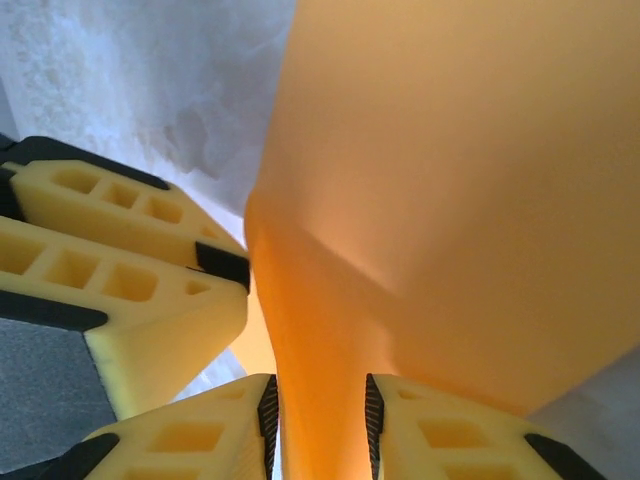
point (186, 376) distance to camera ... 0.096 m
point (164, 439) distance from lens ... 0.066 m
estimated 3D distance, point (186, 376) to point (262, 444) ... 0.030 m
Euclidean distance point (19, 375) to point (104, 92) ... 0.197 m
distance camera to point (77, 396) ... 0.079 m
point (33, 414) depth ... 0.080 m
